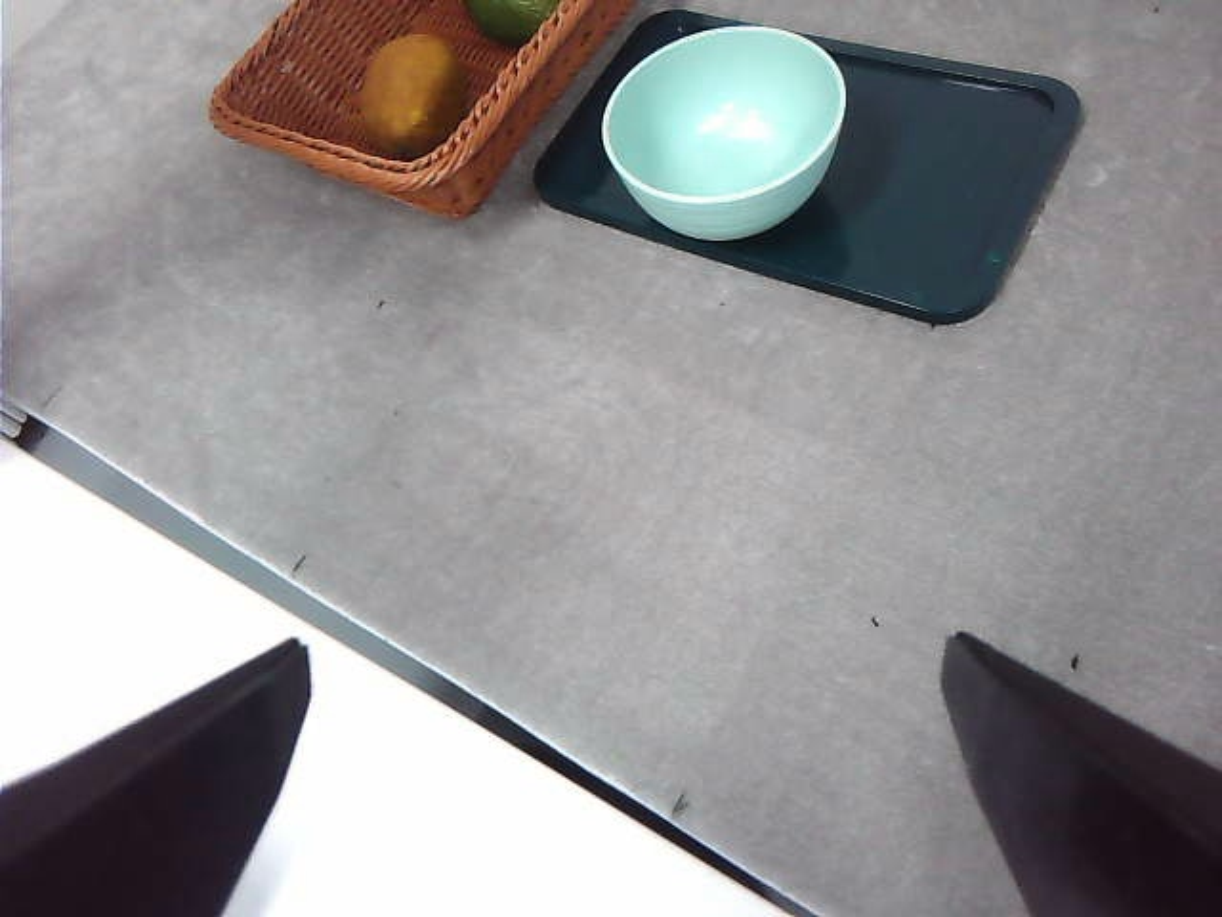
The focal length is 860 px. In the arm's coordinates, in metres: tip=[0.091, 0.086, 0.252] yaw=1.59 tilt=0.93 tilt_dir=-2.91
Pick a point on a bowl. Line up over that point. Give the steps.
Bowl: at (722, 123)
Spot straight below the gripper: (791, 853)
Offset right in the picture ≈ -0.003 m
Offset up in the picture ≈ 0.360 m
Picture right, in the arm's axes = (cos(yaw), sin(yaw)) = (cos(1.59), sin(1.59)) = (-0.019, 1.000)
Picture up, in the arm's axes = (-sin(yaw), cos(yaw)) = (-1.000, -0.019)
Move = offset right × picture right + offset up × picture up = -0.003 × (-0.019, 1.000) + 0.360 × (-1.000, -0.019) = (-0.360, -0.010) m
Target = tip + move = (0.091, 0.086) + (-0.360, -0.010) = (-0.269, 0.076) m
Distance to move = √((-0.360)² + (-0.010)²) = 0.360 m
Lined up before moving (within 0.02 m)? 0.360 ≥ 0.02, so no
